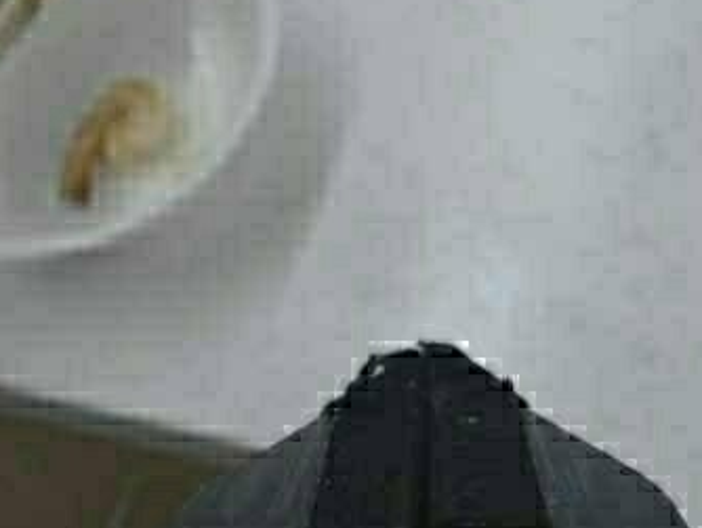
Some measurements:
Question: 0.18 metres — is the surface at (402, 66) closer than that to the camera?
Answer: no

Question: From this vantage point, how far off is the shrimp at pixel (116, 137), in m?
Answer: 0.461 metres

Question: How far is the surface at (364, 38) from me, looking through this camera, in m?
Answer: 0.470 metres

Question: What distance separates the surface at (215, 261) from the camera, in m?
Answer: 0.445 metres

